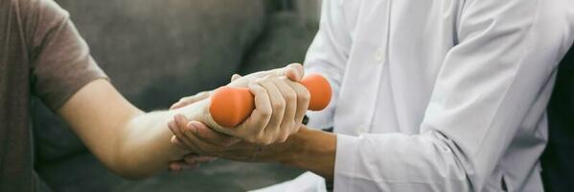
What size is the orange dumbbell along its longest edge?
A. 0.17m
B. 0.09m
A.
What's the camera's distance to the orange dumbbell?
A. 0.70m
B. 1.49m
B.
